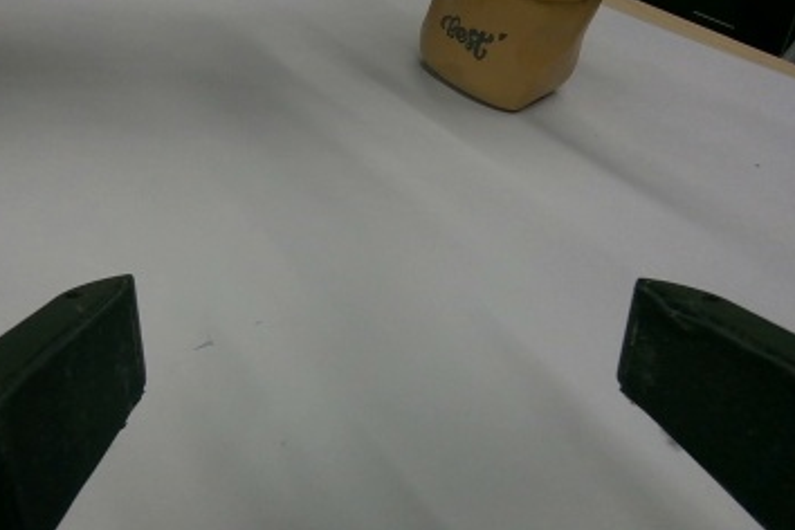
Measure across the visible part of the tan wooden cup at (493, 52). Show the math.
Real size ≈ 8.1 cm
Endpoints: (421, 52), (578, 52)
Size in the image = 578 - 421 = 157 px
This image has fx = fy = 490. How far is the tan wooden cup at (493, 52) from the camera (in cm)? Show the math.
Depth = focal length * real size / size in the image = 490 * 8.1 / 157 = 25.3 cm
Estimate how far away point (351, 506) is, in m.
0.131
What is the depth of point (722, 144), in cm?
25.3
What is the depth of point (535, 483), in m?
0.137
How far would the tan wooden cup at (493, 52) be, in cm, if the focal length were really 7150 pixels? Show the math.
Depth = focal length * real size / size in the image = 7150 * 8.1 / 157 = 368.9 cm
